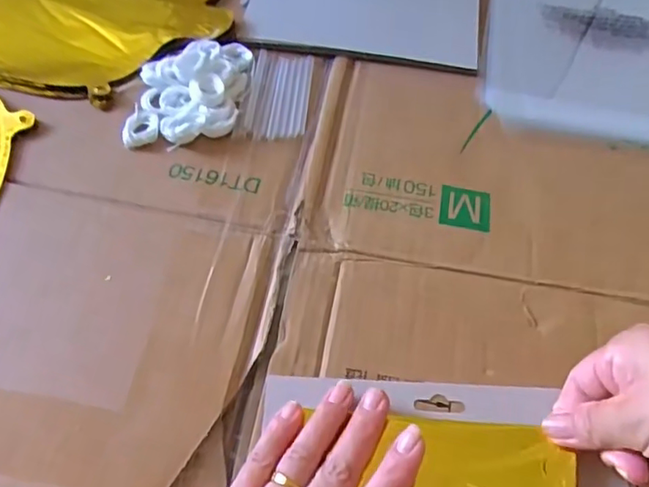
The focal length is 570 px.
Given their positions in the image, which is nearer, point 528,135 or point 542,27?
point 528,135

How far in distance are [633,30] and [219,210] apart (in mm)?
389

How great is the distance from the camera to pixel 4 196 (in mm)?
386

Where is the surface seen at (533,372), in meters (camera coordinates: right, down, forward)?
(0.120, 0.074, 0.330)

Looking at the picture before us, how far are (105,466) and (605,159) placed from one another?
0.38m

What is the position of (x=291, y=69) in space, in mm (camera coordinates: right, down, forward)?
(-27, -139, 459)

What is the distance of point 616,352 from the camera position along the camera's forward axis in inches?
11.03

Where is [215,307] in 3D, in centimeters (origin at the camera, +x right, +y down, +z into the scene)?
(-6.6, 3.9, 34.6)

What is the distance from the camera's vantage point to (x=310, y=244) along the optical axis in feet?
1.22

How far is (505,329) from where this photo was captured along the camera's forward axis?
34.4cm

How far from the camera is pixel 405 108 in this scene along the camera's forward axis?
43.8 centimetres

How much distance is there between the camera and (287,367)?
0.33 m

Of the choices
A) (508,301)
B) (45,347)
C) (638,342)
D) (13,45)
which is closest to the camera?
(638,342)

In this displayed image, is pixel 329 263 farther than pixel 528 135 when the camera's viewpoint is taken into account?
No

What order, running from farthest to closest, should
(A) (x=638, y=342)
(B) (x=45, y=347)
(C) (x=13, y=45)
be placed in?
1. (C) (x=13, y=45)
2. (B) (x=45, y=347)
3. (A) (x=638, y=342)

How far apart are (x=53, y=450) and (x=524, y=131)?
367 millimetres

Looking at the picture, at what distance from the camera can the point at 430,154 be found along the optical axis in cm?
41.4

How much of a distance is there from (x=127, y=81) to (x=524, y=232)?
317mm

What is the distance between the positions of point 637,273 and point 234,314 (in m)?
0.25

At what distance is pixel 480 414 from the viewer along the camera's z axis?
1.034 ft

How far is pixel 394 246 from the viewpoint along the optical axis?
1.220 ft

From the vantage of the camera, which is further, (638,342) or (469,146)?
(469,146)

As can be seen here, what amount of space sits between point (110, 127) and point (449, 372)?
0.966 feet
